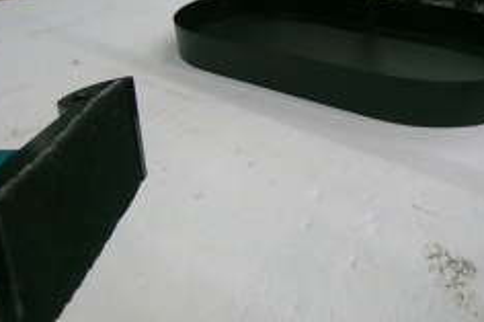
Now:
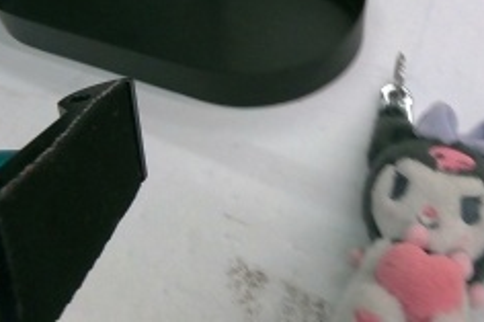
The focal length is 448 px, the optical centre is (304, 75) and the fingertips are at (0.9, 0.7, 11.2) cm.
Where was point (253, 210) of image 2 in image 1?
[444, 205]
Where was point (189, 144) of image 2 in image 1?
[362, 147]
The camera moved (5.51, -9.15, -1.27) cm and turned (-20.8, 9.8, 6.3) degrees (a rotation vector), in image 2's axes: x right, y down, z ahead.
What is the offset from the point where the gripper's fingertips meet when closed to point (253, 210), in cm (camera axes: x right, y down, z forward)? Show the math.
Match in image 1: (444, 205)
Lens distortion: small
Without the rotation = (444, 205) rotated by (20.8, -9.8, -6.3) degrees = (364, 26)
Parallax in y = 26 − 210 = -184 px
Pixels from centre = 26 − 75 = -49 px
Depth = (focal length × move down − pixels from centre × move ahead) ÷ parallax = (448 × (-9.15) − (-49) × (-1.27)) ÷ (-184) = (-4099.2 − 62.23) ÷ (-184) = -4161.43 ÷ (-184) = 22.6 cm
Right of the camera = (x − centre x) × depth ÷ focal length = (253 − 304) × 22.6 ÷ 448 = -2.6 cm
Down from the camera = (y − centre y) × depth ÷ focal length = (210 − 75) × 22.6 ÷ 448 = 6.8 cm
Offset = (right, down, depth) − fingertips = (-2.6, 6.8, 22.6) − (0.9, 0.7, 11.2) = (-3.5, 6.1, 11.4) cm
Between the fingers? no
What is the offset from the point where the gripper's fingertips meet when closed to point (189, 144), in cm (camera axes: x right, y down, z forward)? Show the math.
Match in image 1: (362, 147)
Lens distortion: small
Without the rotation = (362, 147) rotated by (20.8, -9.8, -6.3) degrees = (283, -20)
Parallax in y = -20 − 144 = -164 px
Pixels from centre = -20 − 75 = -95 px
Depth = (focal length × move down − pixels from centre × move ahead) ÷ parallax = (448 × (-9.15) − (-95) × (-1.27)) ÷ (-164) = (-4099.2 − 120.65) ÷ (-164) = -4219.85 ÷ (-164) = 25.7 cm
Right of the camera = (x − centre x) × depth ÷ focal length = (189 − 304) × 25.7 ÷ 448 = -6.6 cm
Down from the camera = (y − centre y) × depth ÷ focal length = (144 − 75) × 25.7 ÷ 448 = 4.0 cm
Offset = (right, down, depth) − fingertips = (-6.6, 4.0, 25.7) − (0.9, 0.7, 11.2) = (-7.5, 3.3, 14.5) cm
Between the fingers? no
